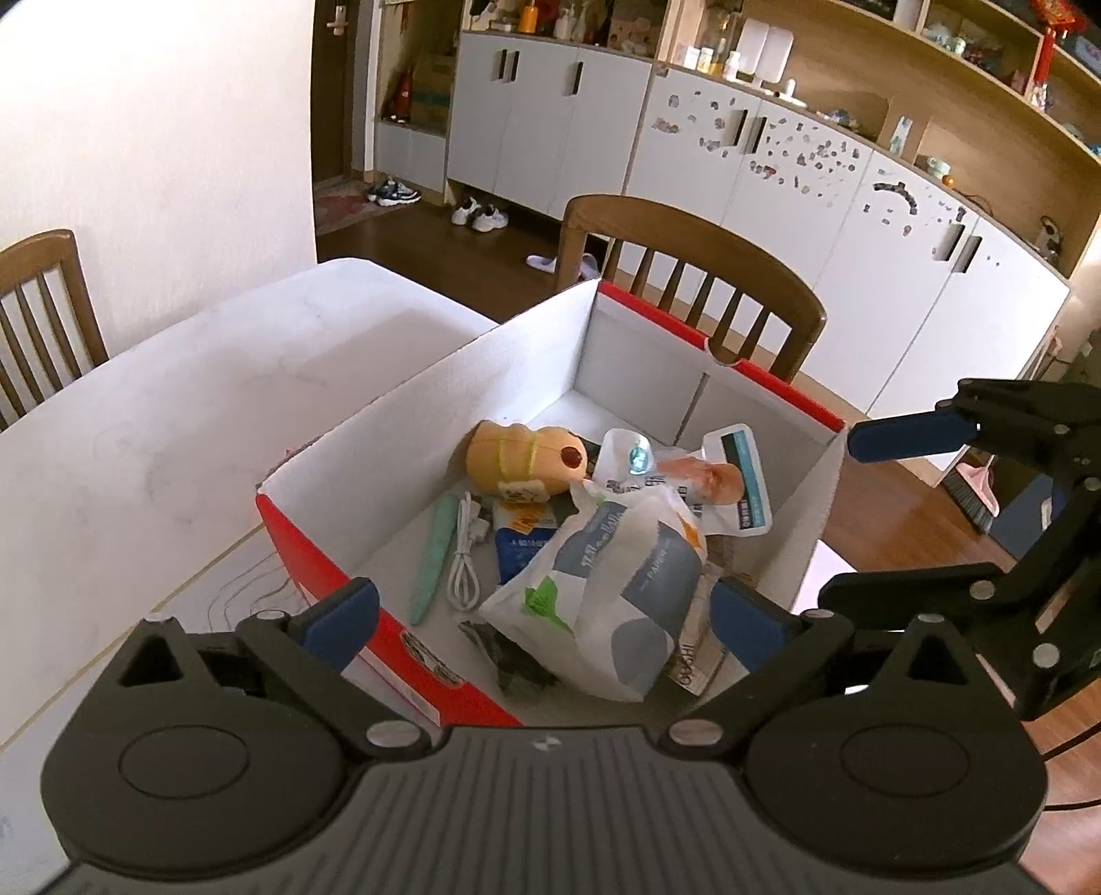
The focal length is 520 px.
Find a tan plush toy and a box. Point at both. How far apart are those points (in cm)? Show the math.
Tan plush toy: pixel (517, 464), depth ~ 30.8 cm
Box: pixel (433, 73), depth ~ 199.7 cm
Difference in the image plane ~ 199.3 cm
Depth difference = 199.7 - 30.8 = 168.9 cm
Distance = sqrt(difference in the image plane**2 + depth difference**2) = sqrt(199.3**2 + 168.9**2) = 261.2 cm
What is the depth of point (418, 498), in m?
0.322
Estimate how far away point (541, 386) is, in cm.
38.9
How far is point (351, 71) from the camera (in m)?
2.160
